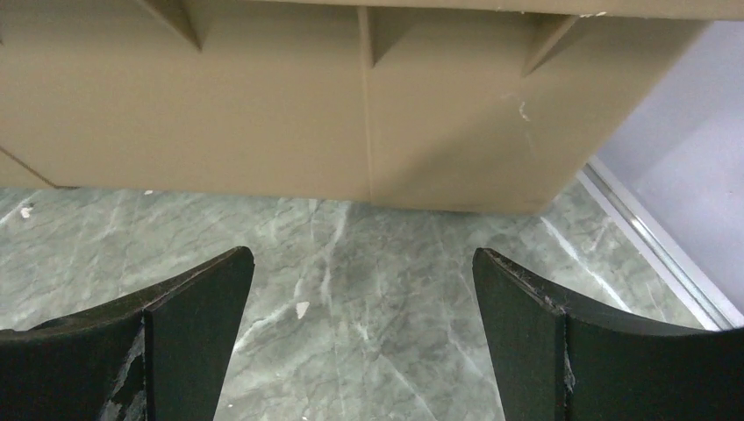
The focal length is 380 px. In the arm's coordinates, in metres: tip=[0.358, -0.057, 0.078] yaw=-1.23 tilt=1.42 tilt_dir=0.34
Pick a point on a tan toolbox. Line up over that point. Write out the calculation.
Tan toolbox: pixel (351, 96)
Where the gripper would land: (373, 310)
Gap right in the image ≈ -0.003 m
Gap up in the image ≈ 0.054 m
Image right, in the arm's axes = (cos(yaw), sin(yaw)) = (cos(-1.23), sin(-1.23)) = (0.334, -0.942)
Image up, in the arm's axes = (-sin(yaw), cos(yaw)) = (0.942, 0.334)
Move = gap right · image right + gap up · image up = -0.003 · (0.334, -0.942) + 0.054 · (0.942, 0.334) = (0.050, 0.021) m
New position = tip + move = (0.358, -0.057) + (0.050, 0.021) = (0.408, -0.036) m
Length of the move = √(0.050² + 0.021²) = 0.054 m
Lined up to begin with (within 0.02 m)? 0.054 ≥ 0.02, so no
